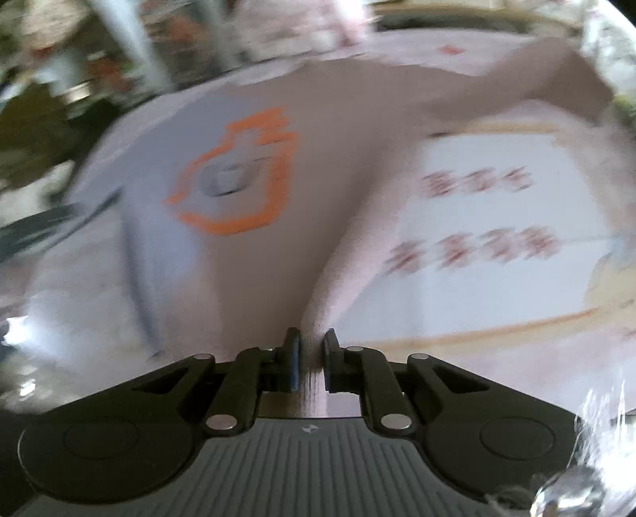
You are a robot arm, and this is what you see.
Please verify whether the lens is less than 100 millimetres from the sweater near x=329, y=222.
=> no
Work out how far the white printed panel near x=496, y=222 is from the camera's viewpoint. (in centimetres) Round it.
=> 19 centimetres
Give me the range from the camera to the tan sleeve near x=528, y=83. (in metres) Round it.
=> 0.24 metres
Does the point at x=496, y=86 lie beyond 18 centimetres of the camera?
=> yes
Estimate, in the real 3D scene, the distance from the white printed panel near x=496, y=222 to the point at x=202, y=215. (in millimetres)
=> 255 millimetres
